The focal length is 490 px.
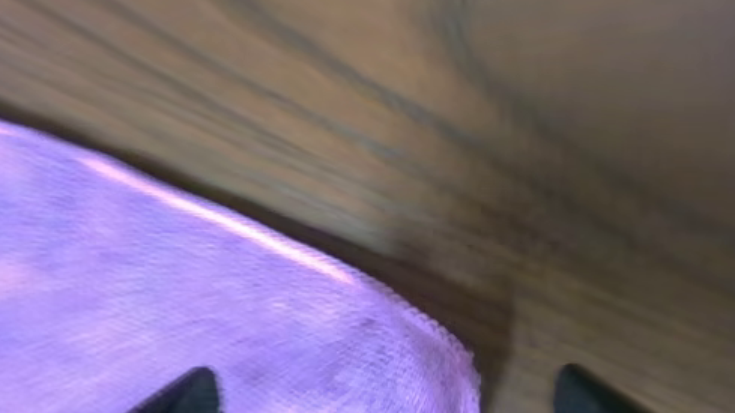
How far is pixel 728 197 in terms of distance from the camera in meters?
0.12

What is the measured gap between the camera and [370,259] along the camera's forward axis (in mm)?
139

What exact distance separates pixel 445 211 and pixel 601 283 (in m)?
0.05

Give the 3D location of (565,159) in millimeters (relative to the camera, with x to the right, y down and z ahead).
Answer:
(53, -12, 130)

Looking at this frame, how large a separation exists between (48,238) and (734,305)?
20.4 centimetres

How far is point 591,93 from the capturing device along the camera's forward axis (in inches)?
5.07

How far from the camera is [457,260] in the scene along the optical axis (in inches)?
5.30

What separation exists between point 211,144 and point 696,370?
0.15 meters

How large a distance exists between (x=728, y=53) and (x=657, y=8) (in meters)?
0.02

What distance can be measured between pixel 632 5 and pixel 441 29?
0.164 feet

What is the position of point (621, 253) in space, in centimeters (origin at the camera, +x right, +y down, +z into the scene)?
(6.7, 1.2, 12.6)

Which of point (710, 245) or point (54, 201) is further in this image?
point (54, 201)

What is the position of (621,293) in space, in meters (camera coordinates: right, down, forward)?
(0.067, 0.023, 0.125)

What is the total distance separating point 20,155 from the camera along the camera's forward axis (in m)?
0.17

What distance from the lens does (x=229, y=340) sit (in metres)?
0.15

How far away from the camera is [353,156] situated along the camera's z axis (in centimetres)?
14.2

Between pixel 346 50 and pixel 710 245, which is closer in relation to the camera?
pixel 710 245

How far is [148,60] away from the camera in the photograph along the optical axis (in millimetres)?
157

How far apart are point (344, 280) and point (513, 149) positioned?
0.06 meters

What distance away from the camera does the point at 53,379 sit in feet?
0.53
